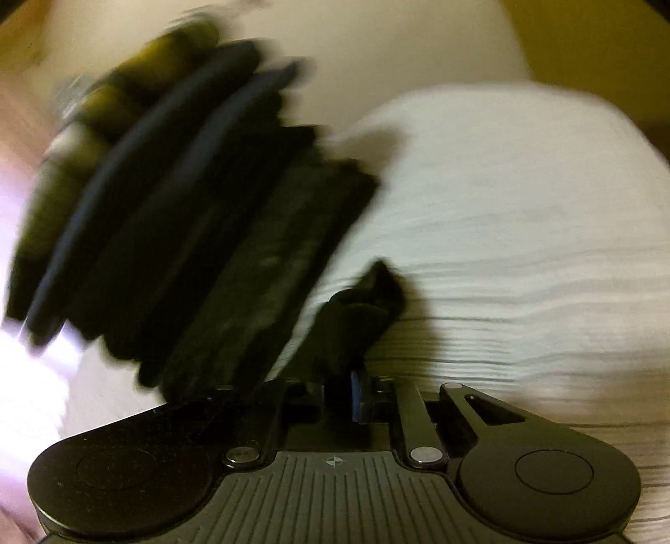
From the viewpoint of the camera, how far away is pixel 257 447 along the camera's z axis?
0.06 metres

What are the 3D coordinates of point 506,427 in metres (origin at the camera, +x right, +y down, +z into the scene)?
(0.041, 0.033, 0.062)

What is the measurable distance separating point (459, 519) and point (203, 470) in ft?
0.16

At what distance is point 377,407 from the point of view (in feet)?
0.29

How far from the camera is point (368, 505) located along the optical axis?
0.04 meters

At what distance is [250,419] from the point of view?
0.07 m

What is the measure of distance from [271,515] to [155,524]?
0.067ft

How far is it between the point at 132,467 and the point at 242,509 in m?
0.03

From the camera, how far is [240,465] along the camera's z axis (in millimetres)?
54

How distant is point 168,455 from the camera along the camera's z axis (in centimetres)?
5.3

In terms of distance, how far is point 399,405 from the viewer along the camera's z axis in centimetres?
7.9

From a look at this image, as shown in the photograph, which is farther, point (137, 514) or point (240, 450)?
point (240, 450)

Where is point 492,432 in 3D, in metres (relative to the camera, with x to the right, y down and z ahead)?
(0.037, 0.033, 0.062)

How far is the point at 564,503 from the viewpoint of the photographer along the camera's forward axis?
3.5 centimetres

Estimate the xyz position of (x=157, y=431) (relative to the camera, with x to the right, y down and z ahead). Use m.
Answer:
(-0.042, 0.033, 0.060)

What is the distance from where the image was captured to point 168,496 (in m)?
0.04

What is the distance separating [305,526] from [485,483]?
3.4 cm
